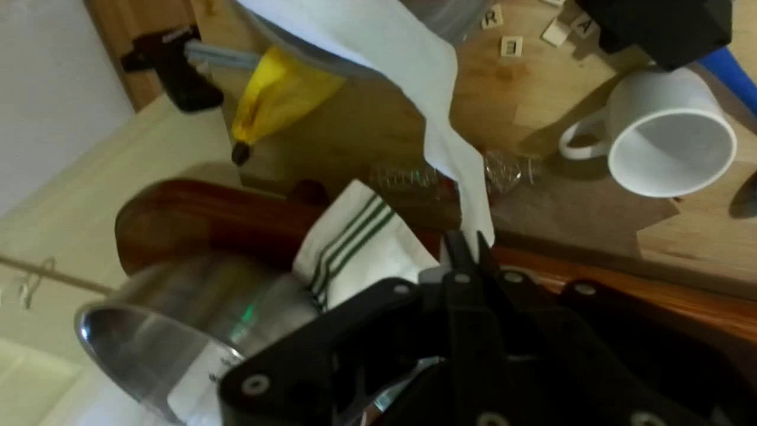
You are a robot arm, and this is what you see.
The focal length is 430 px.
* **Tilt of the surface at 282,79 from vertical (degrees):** 70
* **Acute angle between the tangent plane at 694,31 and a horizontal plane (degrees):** 17
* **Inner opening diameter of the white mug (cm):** 7.4
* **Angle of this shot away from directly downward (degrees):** 46
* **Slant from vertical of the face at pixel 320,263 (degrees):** 39
